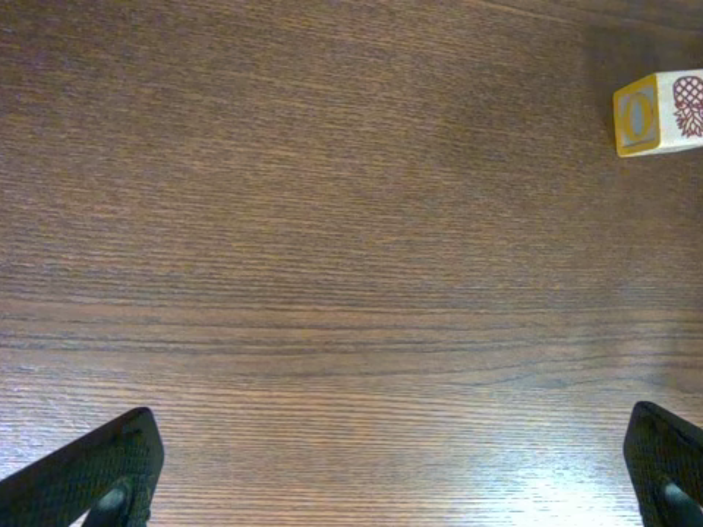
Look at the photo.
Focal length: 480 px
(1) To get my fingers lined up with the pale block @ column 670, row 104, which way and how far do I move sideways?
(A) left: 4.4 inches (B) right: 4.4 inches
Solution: (B)
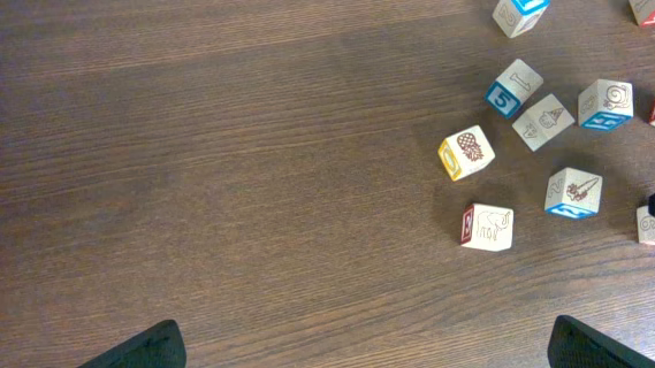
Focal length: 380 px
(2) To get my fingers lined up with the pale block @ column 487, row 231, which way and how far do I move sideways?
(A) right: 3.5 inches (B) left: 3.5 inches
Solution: (A)
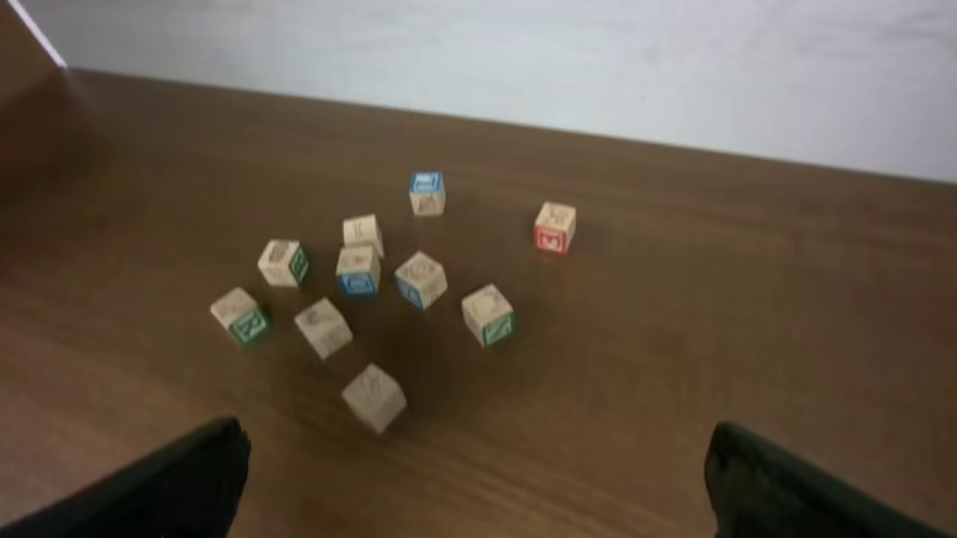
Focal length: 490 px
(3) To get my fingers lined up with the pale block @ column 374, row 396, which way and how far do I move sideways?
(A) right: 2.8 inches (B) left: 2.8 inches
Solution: (B)
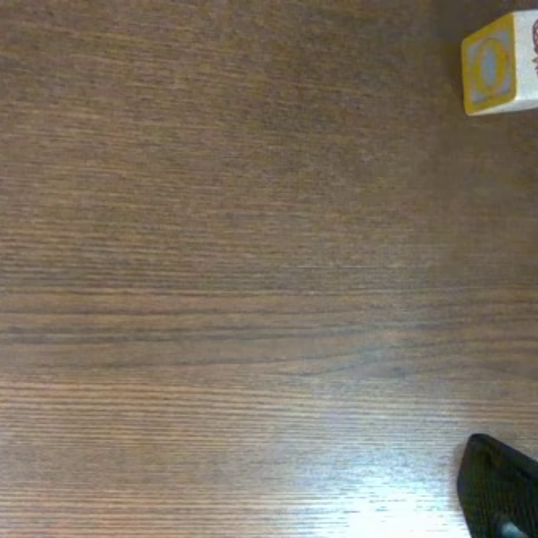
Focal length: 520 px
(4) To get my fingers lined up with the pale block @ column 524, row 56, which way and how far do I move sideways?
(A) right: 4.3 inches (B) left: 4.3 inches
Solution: (A)
